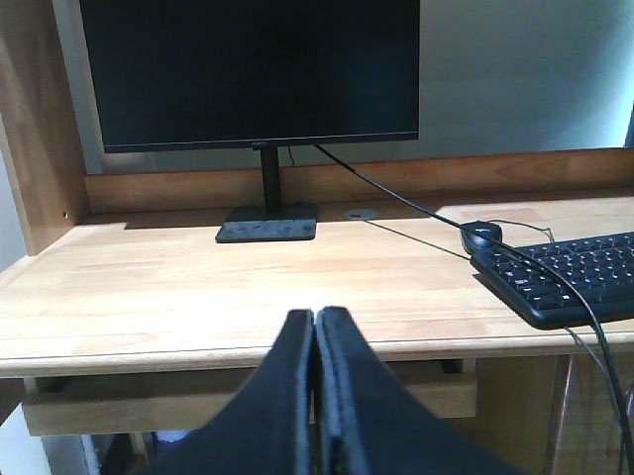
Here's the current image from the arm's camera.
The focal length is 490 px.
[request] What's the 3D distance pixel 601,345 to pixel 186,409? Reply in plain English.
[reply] Measured point to point, pixel 601,345 and pixel 186,409 are 18.3 inches apart.
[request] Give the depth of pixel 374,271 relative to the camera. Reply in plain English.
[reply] Along the camera's viewing axis, pixel 374,271 is 27.9 inches out.
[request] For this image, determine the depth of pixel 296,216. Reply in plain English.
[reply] The distance from the camera to pixel 296,216 is 36.4 inches.
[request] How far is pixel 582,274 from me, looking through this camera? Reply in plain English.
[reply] Pixel 582,274 sits 23.8 inches from the camera.
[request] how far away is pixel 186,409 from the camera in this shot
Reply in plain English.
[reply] From the lens, pixel 186,409 is about 22.7 inches away.
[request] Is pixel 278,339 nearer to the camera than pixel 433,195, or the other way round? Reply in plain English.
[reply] When pixel 433,195 and pixel 278,339 are compared by distance to the camera, the closer is pixel 278,339.
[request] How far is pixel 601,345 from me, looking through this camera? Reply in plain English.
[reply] Pixel 601,345 is at a depth of 20.7 inches.
